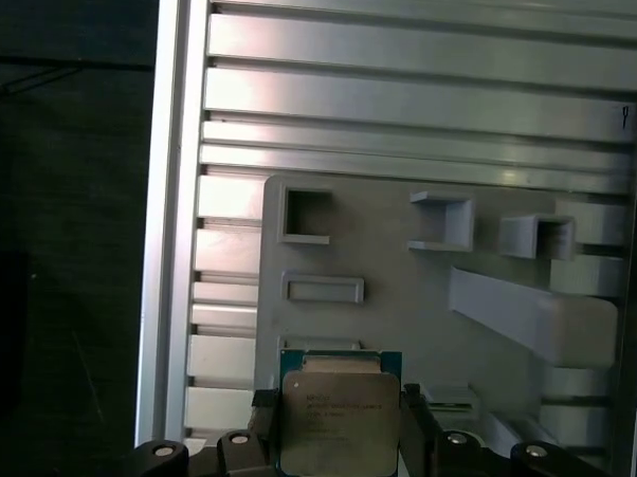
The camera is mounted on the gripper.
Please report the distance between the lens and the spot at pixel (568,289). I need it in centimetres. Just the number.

32.4

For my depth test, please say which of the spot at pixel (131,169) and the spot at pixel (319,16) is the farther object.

spot at pixel (131,169)

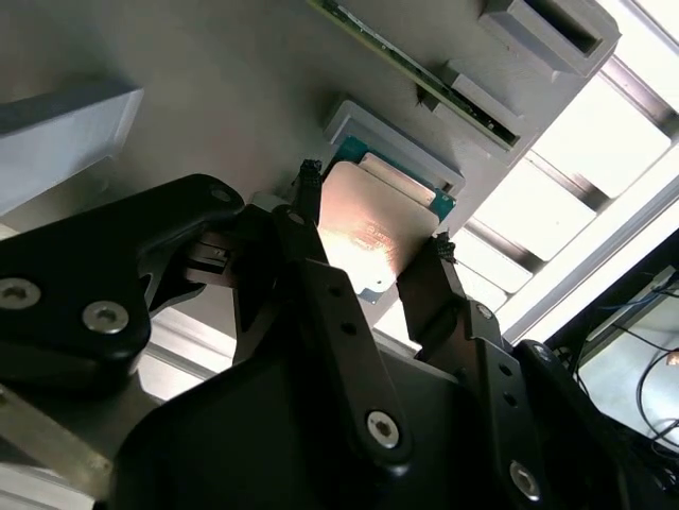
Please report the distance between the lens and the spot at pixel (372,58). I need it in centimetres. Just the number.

15.6

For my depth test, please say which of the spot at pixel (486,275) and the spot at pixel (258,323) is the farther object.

spot at pixel (486,275)

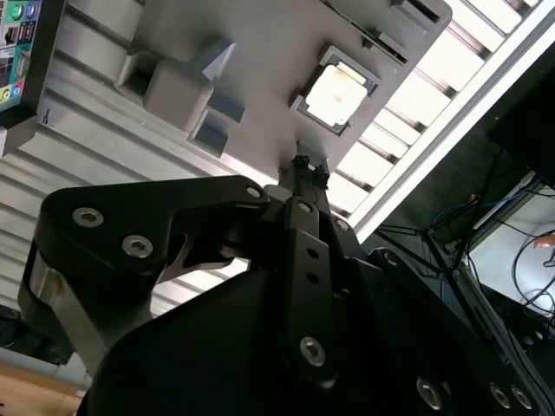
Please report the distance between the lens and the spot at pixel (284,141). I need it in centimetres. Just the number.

33.7

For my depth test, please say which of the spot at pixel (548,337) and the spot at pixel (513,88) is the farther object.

spot at pixel (548,337)

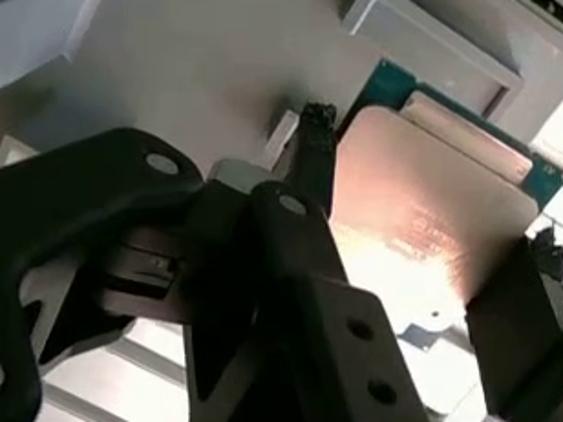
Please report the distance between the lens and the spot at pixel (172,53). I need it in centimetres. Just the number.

24.3

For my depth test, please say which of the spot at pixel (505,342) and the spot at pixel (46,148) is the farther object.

spot at pixel (46,148)

